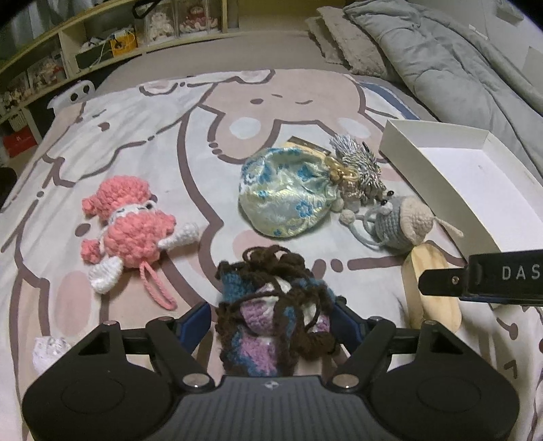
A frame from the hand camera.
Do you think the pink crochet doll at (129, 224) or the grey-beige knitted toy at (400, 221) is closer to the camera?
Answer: pink crochet doll
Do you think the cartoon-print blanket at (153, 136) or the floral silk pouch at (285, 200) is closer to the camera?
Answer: floral silk pouch
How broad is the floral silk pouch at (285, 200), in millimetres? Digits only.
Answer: 89
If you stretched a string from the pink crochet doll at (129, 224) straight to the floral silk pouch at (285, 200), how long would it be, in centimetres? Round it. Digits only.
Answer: 13
